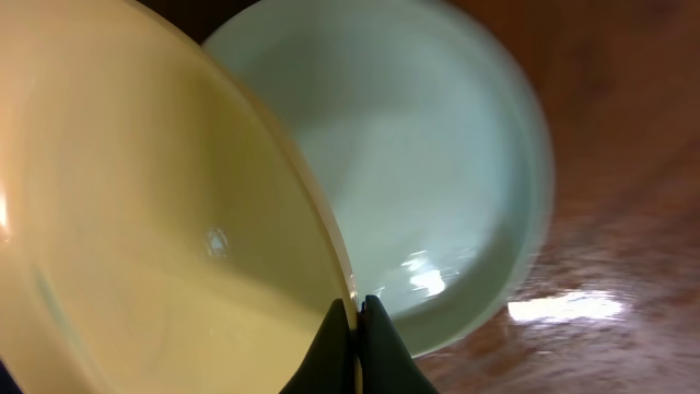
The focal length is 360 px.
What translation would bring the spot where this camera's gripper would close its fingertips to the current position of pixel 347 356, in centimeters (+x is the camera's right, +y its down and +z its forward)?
(0.0, -0.3, -2.5)

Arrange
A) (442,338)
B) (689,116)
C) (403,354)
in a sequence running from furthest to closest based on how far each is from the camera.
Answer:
(442,338)
(689,116)
(403,354)

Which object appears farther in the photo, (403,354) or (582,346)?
(582,346)

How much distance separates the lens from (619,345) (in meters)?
0.180

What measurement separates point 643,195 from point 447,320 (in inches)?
4.40

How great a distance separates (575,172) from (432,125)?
0.232 ft

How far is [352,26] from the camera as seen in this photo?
17.2 centimetres

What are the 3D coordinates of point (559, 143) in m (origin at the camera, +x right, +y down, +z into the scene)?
(0.100, -0.024, 0.165)

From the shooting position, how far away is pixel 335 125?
185 mm

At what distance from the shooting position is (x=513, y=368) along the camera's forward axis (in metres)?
0.194

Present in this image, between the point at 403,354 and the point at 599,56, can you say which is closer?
the point at 403,354

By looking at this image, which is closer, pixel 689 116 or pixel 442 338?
pixel 689 116

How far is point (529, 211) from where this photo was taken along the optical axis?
0.174 meters

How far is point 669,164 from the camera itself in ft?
0.518

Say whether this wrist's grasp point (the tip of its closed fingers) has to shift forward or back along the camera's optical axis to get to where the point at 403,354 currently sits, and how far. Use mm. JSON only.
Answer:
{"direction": "back", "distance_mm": 30}

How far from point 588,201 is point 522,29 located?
87 mm

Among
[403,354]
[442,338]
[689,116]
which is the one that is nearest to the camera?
[403,354]

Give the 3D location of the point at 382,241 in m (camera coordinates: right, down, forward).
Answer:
(0.019, 0.025, 0.194)

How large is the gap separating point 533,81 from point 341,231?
11.9cm

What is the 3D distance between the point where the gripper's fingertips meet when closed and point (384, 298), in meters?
0.111

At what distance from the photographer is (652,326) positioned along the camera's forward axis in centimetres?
17.5

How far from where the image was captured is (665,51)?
149 millimetres

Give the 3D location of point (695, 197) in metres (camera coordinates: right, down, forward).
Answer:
(0.157, 0.001, 0.159)

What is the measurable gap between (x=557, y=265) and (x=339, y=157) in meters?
0.123

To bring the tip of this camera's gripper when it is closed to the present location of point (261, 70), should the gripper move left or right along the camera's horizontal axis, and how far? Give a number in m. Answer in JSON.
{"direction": "left", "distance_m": 0.044}

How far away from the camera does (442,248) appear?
188 mm
